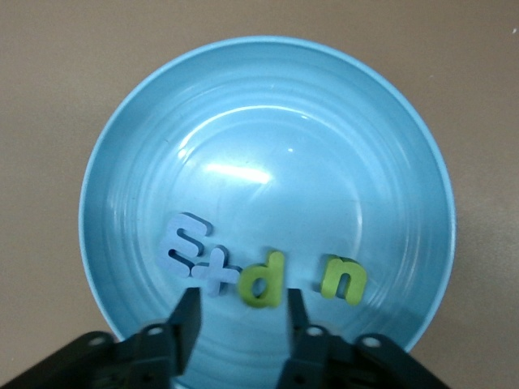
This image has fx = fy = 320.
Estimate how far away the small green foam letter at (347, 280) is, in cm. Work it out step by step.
Real size ≈ 2.3 cm
Edges: (324, 274), (364, 285)
Size in the image = sqrt((364 - 324)^2 + (285 - 274)^2) = 41 px
Depth = focal length * real size / size in the image = 320 * 2.3 / 41 = 18.0 cm
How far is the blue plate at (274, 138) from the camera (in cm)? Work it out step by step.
Real size ≈ 19.3 cm
Edges: (84, 182), (452, 198)
Size in the image = sqrt((452 - 84)^2 + (198 - 182)^2) = 368 px
Depth = focal length * real size / size in the image = 320 * 19.3 / 368 = 16.8 cm
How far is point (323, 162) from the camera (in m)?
0.18
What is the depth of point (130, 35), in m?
0.20
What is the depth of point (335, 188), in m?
0.18
